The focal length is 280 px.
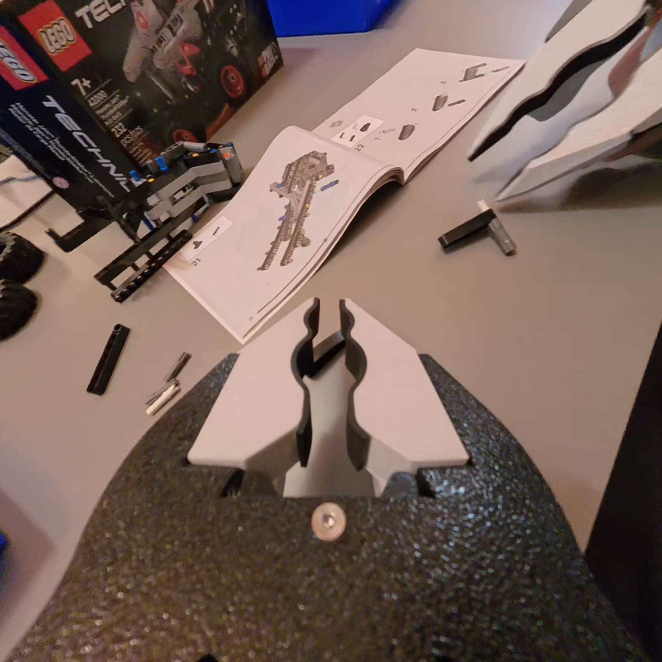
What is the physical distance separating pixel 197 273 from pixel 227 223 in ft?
0.189

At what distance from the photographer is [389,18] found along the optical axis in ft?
1.249

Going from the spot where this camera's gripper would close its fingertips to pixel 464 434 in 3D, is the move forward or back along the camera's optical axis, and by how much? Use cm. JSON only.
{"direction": "back", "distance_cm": 8.3}

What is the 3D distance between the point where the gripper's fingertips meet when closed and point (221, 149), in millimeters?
216

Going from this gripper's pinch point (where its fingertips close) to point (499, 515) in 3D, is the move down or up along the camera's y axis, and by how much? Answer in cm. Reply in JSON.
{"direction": "down", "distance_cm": 5.1}

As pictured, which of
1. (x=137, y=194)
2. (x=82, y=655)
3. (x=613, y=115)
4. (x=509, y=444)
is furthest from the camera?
(x=137, y=194)

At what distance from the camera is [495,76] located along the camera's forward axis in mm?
274

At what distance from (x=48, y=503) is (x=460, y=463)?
9.66 inches

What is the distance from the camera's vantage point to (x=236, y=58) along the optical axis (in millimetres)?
323

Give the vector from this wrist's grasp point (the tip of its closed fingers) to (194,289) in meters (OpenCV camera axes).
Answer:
(-0.113, -0.020, 0.077)

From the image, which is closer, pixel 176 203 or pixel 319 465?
pixel 319 465

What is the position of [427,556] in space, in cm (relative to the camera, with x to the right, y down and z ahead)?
(1.6, 3.7, 4.6)

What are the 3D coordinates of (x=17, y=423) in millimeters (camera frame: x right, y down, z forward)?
(-231, 68, 204)

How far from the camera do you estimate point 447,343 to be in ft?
0.557

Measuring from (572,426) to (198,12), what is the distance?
1.517ft

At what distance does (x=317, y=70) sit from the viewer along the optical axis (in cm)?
35.5

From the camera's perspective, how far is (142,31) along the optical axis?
0.802 feet

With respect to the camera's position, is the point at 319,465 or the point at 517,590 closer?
the point at 517,590

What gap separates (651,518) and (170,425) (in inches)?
8.10

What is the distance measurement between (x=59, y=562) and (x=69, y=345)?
0.153 m

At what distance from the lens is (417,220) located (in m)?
0.216

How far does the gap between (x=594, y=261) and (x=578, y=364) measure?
2.88 inches

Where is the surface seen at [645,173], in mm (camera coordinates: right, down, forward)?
(220, -110, 194)

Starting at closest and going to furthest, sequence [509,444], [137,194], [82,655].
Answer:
[82,655] < [509,444] < [137,194]

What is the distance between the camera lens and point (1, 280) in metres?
0.246

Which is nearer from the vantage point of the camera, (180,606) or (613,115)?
(180,606)

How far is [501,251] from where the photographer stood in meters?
0.191
